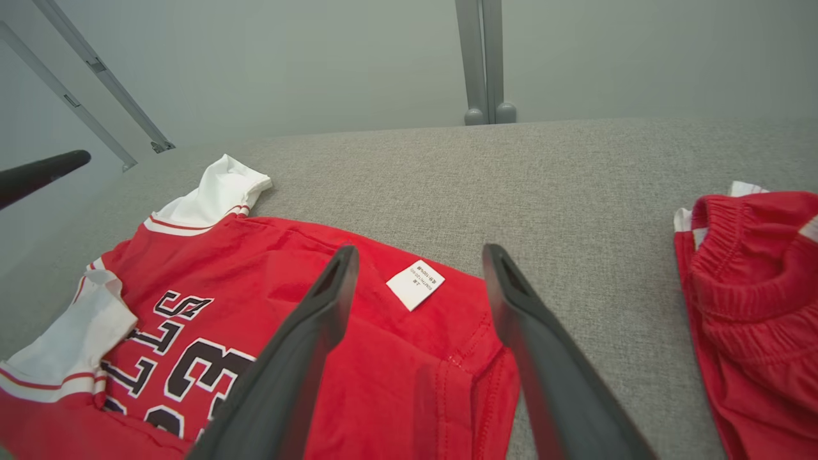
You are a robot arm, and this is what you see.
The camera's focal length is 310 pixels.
Question: Find the depth of the red shorts. I need it in mm.
Answer: 131 millimetres

Question: check: width of the small white label < 10 millimetres?
Answer: no

Question: Depth of the grey post from the viewer in mm?
Answer: 517 millimetres

Question: Taking depth into account, what's the distance between the grey post and the red shorts in mm?
Answer: 494 millimetres

Question: depth of the small white label
I need it in mm.
Answer: 198 millimetres

